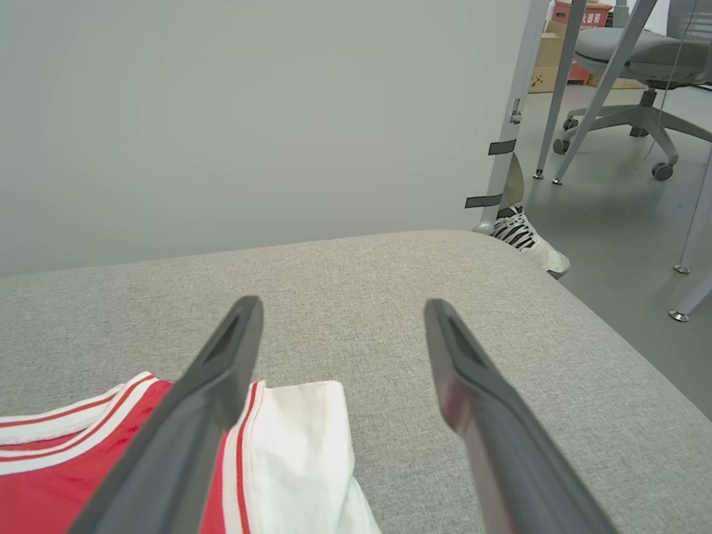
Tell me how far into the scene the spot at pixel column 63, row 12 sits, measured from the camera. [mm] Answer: About 438 mm.
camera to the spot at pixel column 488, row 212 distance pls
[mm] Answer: About 735 mm.
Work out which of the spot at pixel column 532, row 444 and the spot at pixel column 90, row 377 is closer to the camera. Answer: The spot at pixel column 532, row 444.
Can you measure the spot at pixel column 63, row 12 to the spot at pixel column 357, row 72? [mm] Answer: About 359 mm.
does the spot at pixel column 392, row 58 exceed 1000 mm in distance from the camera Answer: No.
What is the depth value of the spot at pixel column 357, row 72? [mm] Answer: About 554 mm.
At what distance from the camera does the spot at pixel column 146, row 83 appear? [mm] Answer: About 499 mm.
